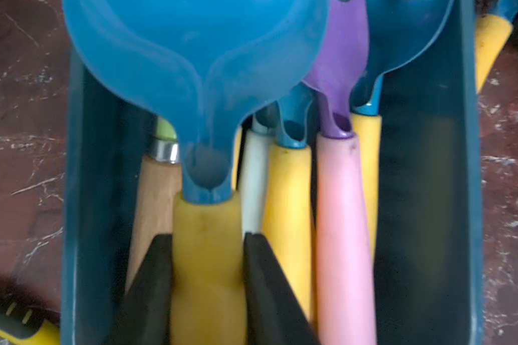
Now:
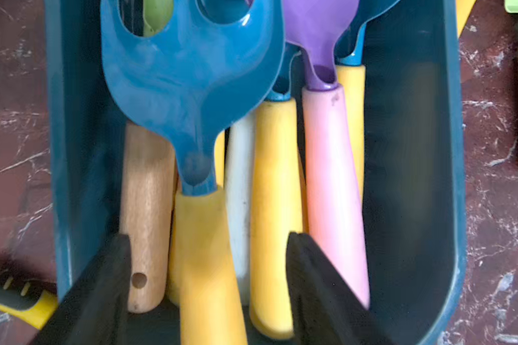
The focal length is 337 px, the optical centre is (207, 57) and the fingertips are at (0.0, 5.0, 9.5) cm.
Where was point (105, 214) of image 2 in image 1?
[112, 250]
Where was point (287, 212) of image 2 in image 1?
[296, 261]
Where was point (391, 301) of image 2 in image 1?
out of view
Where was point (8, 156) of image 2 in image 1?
[21, 179]
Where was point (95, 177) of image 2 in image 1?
[103, 209]
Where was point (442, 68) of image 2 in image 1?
[460, 124]
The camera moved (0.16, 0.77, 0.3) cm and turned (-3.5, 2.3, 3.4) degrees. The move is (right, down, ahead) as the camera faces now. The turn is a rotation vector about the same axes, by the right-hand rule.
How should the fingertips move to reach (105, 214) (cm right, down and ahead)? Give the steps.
Match in image 1: (112, 250)
Lens distortion: small, but non-square pixels can throw off triangulation
Depth by eye ≈ 15.4 cm
Right of the camera ≈ -4.7 cm
Down from the camera ≈ 6.7 cm
Offset = (right, down, depth) − fingertips = (-4.7, 6.7, 15.4) − (0.0, 5.0, 9.5) = (-4.7, 1.7, 5.9) cm
Between the fingers? no
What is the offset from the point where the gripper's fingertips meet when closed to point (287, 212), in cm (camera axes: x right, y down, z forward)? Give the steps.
Match in image 1: (296, 261)
Lens distortion: small, but non-square pixels can throw off triangulation
Depth by eye ≈ 14.7 cm
Right of the camera ≈ 3.5 cm
Down from the camera ≈ 6.3 cm
Offset = (right, down, depth) − fingertips = (3.5, 6.3, 14.7) − (0.0, 5.0, 9.5) = (3.5, 1.3, 5.2) cm
Between the fingers? no
